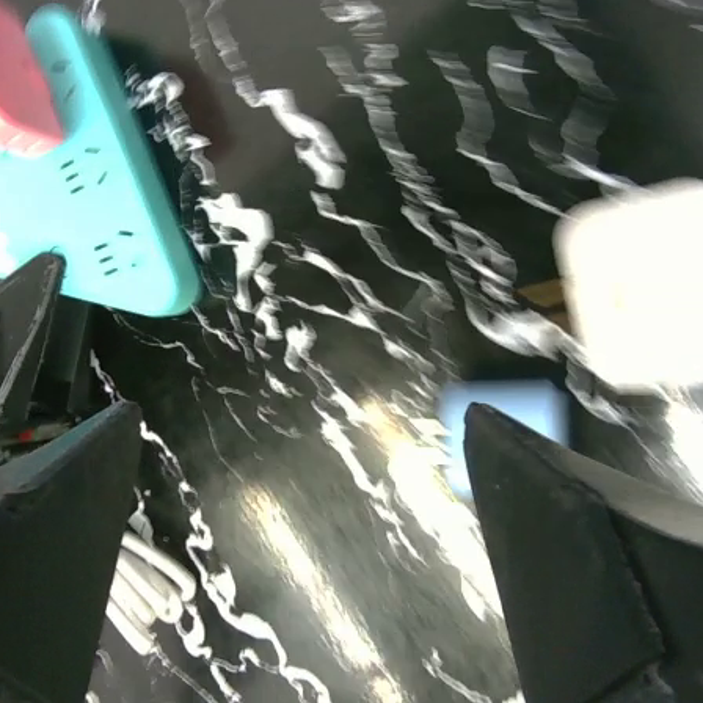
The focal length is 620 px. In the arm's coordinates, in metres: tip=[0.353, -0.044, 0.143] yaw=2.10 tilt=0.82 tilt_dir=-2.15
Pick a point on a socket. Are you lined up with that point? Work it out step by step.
Socket: pixel (58, 192)
Spot straight below the gripper: (435, 339)
Error right in the image ≈ -0.171 m
Error up in the image ≈ 0.069 m
Image right, in the arm's axes = (cos(yaw), sin(yaw)) = (cos(2.10), sin(2.10)) = (-0.505, 0.863)
Image up, in the arm's axes = (-sin(yaw), cos(yaw)) = (-0.863, -0.505)
Move = error right × image right + error up × image up = -0.171 × (-0.505, 0.863) + 0.069 × (-0.863, -0.505) = (0.027, -0.182) m
Goal = tip + move = (0.353, -0.044) + (0.027, -0.182) = (0.380, -0.226) m
Distance to move = √(0.027² + (-0.182)²) = 0.184 m
Lined up (within 0.02 m)? 0.184 ≥ 0.02, so no
